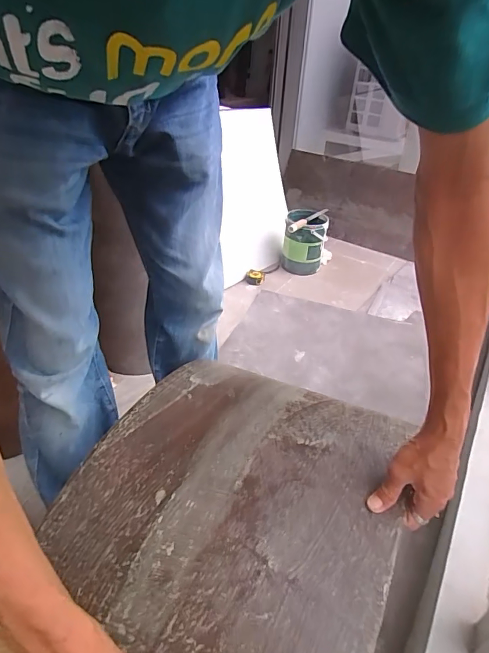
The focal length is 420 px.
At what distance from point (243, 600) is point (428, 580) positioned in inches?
18.26

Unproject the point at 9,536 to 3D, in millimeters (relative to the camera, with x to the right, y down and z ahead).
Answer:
(-156, 139, 275)

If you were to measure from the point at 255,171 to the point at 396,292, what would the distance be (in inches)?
29.36

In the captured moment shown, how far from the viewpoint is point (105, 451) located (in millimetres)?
502

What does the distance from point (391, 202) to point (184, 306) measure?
58.76 inches

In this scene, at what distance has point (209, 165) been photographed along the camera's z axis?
0.559 meters

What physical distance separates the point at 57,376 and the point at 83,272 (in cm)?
13.3

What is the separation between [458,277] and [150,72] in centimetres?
29.7

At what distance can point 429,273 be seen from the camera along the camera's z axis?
0.382 metres

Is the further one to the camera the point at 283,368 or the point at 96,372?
the point at 283,368

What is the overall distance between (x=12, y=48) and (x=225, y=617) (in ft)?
1.555

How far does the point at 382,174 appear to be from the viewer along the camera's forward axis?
1.876 m

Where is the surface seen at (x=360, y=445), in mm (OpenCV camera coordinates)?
(148, 152, 532)

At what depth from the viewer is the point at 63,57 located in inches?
10.20

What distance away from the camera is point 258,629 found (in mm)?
387

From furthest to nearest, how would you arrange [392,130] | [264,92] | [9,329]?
[264,92]
[392,130]
[9,329]

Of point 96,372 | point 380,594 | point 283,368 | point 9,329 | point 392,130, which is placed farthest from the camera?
point 392,130

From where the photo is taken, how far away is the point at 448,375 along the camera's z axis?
1.328 ft

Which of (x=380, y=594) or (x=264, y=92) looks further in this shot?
(x=264, y=92)

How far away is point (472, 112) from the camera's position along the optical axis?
28.9 centimetres

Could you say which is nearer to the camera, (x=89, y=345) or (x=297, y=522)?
(x=297, y=522)

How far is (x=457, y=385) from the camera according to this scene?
1.314 ft

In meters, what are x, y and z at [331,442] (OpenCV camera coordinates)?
(0.112, 0.148, 0.533)
